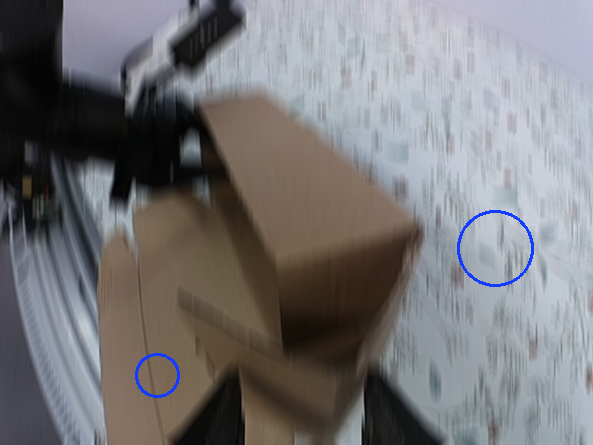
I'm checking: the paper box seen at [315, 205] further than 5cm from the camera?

yes

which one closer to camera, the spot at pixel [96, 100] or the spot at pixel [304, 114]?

the spot at pixel [96, 100]

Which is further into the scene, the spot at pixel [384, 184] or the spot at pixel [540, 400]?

the spot at pixel [384, 184]

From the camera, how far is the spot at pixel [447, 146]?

32.8cm

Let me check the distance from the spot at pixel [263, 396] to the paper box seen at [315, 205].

6.6cm

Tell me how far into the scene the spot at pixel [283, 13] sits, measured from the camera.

55.5cm

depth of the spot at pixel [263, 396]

9.4cm

